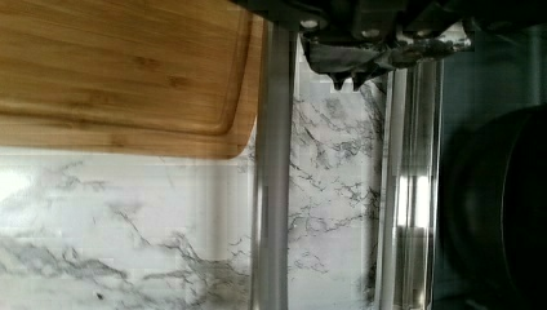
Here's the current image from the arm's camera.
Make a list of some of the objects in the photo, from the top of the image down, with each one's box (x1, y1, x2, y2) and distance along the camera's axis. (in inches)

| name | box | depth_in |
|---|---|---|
| wooden cutting board | [0, 0, 263, 158] | 9.1 |
| black pan | [440, 106, 547, 309] | 11.5 |

